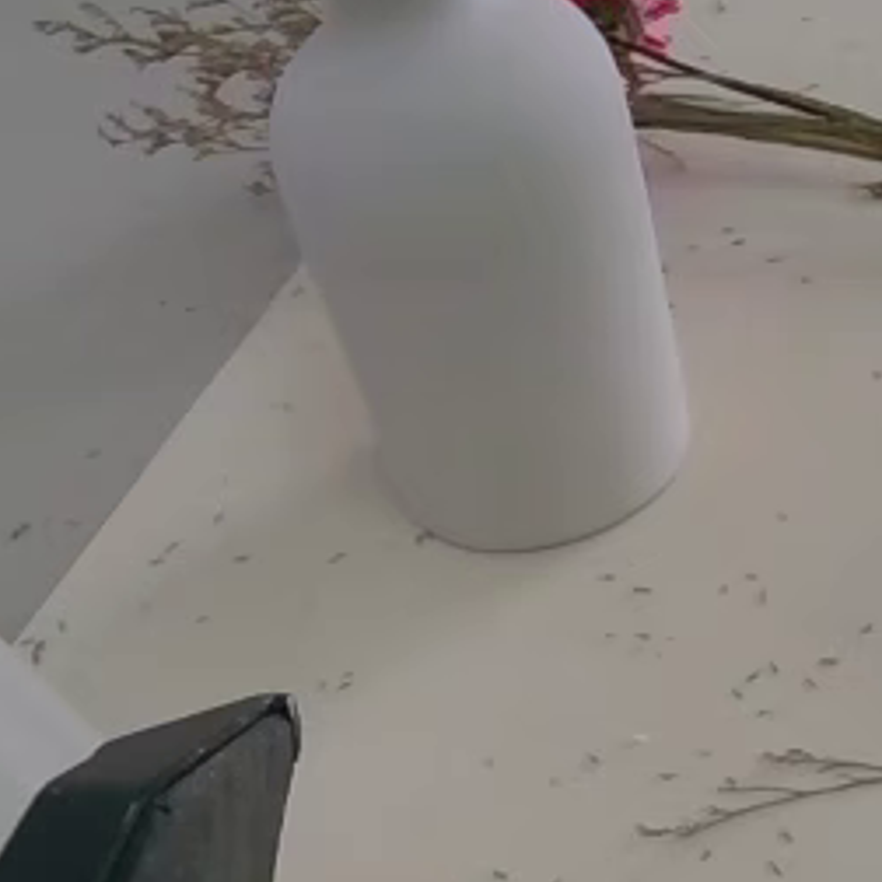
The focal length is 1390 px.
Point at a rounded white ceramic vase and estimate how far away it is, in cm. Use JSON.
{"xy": [453, 145], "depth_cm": 25.8}
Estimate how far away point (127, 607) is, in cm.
34.1
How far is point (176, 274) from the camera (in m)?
0.460
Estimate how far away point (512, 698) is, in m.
0.293
